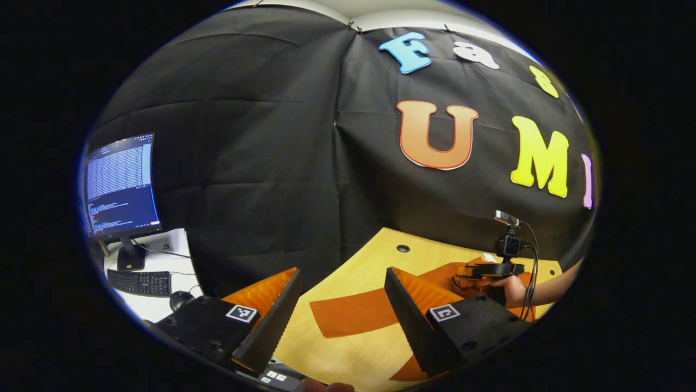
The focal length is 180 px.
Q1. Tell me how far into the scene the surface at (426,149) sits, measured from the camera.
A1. 54.9cm

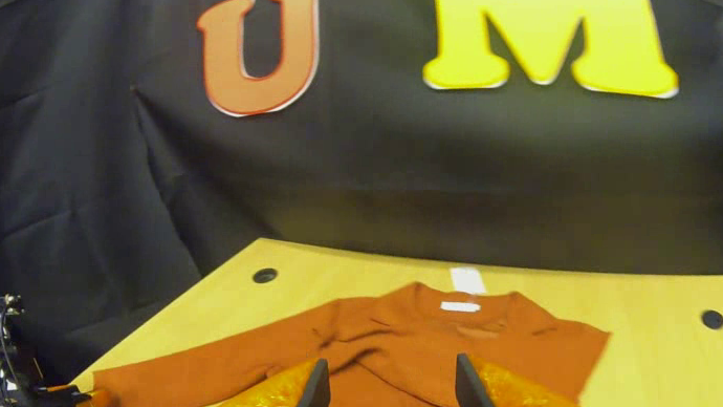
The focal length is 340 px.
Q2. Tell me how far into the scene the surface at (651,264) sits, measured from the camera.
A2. 42.8cm

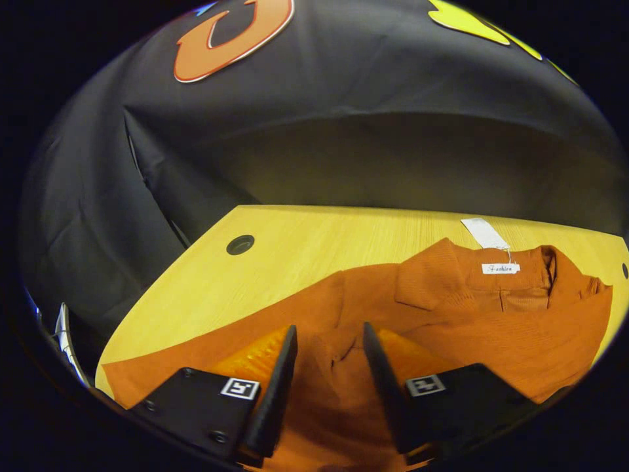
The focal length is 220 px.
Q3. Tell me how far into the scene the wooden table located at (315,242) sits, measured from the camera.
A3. 30.1cm

